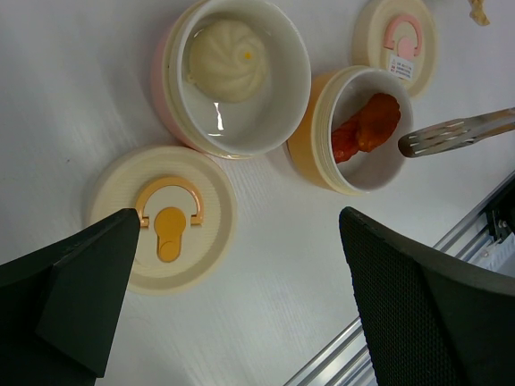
Query: Wider than 9 cm? I mean the ball.
Result: Nope
Query: depth of the ball
Round it.
Result: 24 cm
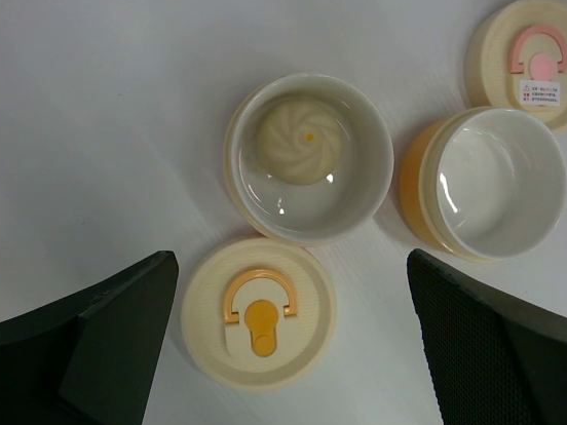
Query: Wider than 3 cm? I mean the pale beige ball.
Result: Yep
Query: depth of the orange handle at (229, 299)
Round it.
Result: 29 cm
